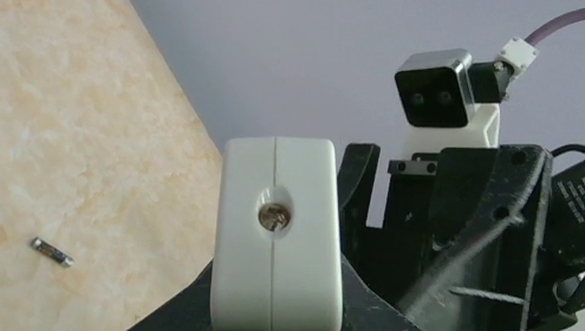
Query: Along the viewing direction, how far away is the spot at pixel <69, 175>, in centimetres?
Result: The spot at pixel <69, 175> appears at a camera distance of 55.1cm.
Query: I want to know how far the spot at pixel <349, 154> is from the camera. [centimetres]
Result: The z-distance from the camera to the spot at pixel <349, 154> is 32.5cm.
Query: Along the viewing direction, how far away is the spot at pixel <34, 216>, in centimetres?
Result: From where the picture was taken, the spot at pixel <34, 216> is about 49.0cm away.
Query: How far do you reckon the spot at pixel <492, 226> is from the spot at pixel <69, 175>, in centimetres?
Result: Straight-line distance, the spot at pixel <492, 226> to the spot at pixel <69, 175>: 46.2cm.
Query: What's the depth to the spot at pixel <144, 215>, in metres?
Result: Along the camera's viewing axis, the spot at pixel <144, 215> is 0.623m out.
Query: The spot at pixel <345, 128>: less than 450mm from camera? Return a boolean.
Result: False
